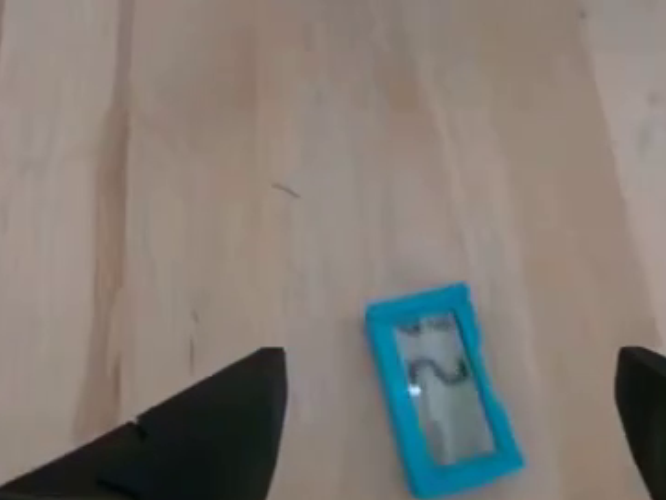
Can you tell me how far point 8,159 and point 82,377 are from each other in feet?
0.28

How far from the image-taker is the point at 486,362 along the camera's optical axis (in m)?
0.20

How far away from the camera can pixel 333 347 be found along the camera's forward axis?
0.20 meters

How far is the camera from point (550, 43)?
247 mm

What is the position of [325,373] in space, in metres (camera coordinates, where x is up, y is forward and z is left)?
(-0.041, 0.198, 0.002)

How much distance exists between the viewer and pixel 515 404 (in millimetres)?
196

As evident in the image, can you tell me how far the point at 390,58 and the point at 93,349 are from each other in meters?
0.15

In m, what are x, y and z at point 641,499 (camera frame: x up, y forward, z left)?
(-0.082, 0.185, -0.102)

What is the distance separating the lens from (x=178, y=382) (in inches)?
7.74

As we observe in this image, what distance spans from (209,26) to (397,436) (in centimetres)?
17.3

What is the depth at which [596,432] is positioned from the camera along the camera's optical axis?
0.19m

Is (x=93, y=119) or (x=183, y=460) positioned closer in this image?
(x=183, y=460)

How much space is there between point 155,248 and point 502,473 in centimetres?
13.7

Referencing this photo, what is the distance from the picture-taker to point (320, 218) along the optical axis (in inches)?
8.57

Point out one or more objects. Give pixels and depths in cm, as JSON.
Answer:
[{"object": "block", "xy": [440, 392], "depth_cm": 19.6}]

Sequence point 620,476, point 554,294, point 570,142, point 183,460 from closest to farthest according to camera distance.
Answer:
point 183,460 → point 620,476 → point 554,294 → point 570,142

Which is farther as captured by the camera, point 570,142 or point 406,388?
point 570,142

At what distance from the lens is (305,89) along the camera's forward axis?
0.24 m
